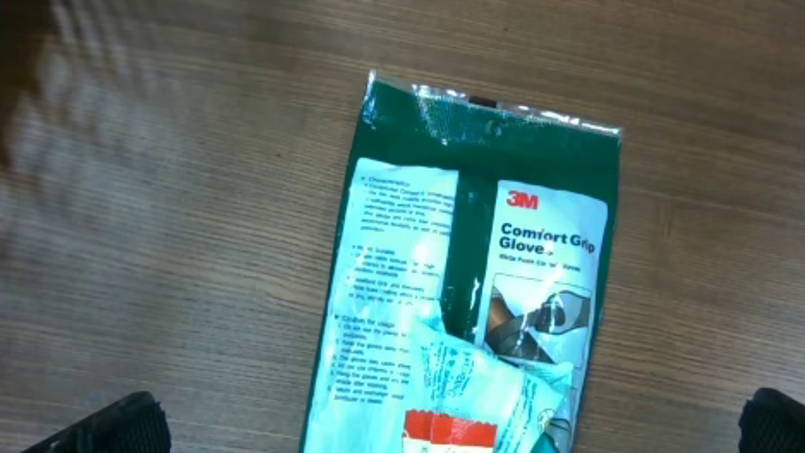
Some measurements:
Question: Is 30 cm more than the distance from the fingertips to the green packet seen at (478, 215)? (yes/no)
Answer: Yes.

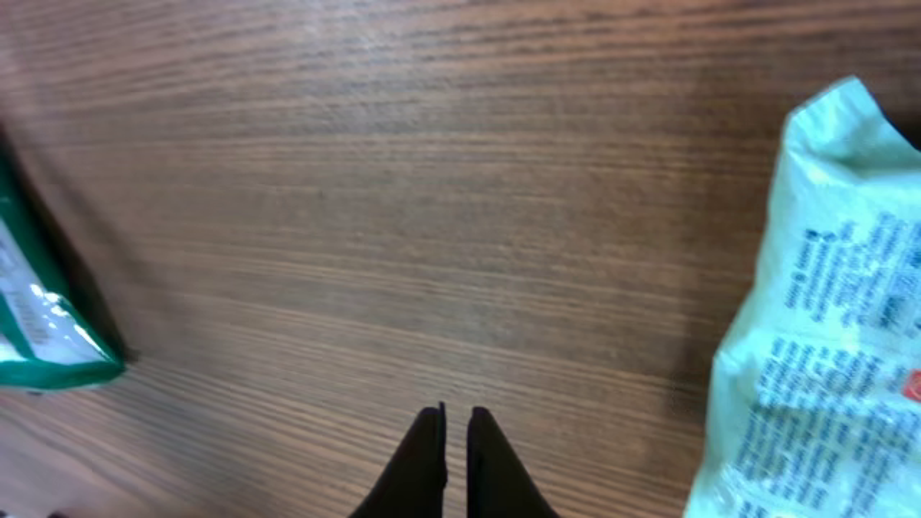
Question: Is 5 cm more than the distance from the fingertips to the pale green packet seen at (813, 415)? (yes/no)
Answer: No.

